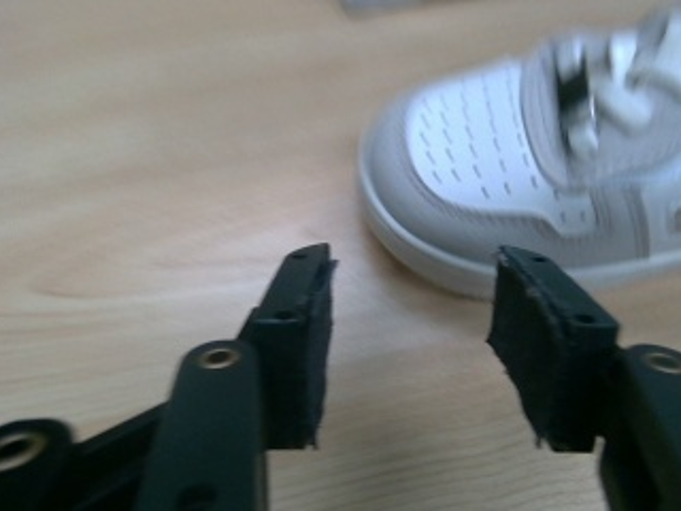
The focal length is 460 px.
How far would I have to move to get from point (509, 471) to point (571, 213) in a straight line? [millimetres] 74 millimeters
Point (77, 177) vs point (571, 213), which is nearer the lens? point (571, 213)
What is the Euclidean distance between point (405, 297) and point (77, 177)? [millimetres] 127 millimeters
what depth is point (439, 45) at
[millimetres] 193 millimeters
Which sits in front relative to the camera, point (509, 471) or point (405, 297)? point (509, 471)
